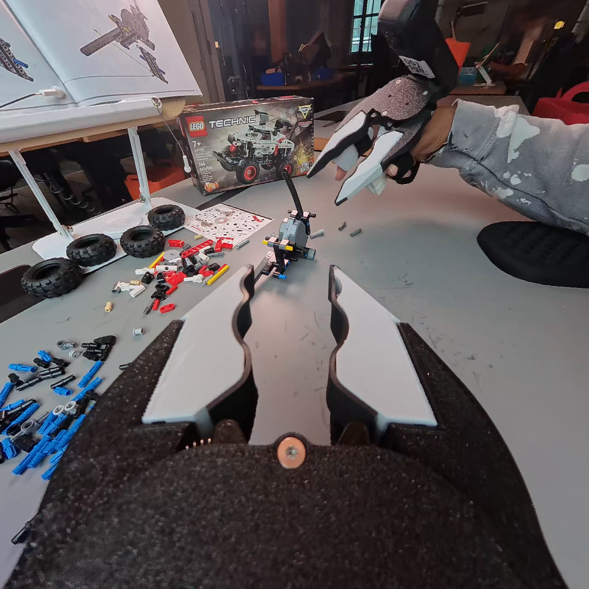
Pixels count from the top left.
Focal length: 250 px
Seen from the camera, pixel x=558, y=229 lies at a depth of 33 centimetres.
From the camera, the sticker sheet at x=228, y=221 is more distant than pixel x=547, y=581 by 39 centimetres.
The depth offset of pixel x=366, y=48 relative to the instruction stand at x=118, y=112 is 365 centimetres.
Taking depth into account, the sticker sheet at x=228, y=221 and the instruction stand at x=118, y=112 are 19 centimetres apart.
From the viewpoint of this photo, pixel x=523, y=363 is 21 centimetres away.
Relative to the camera, pixel x=352, y=59 is deeper than pixel x=463, y=390 by 386 centimetres.
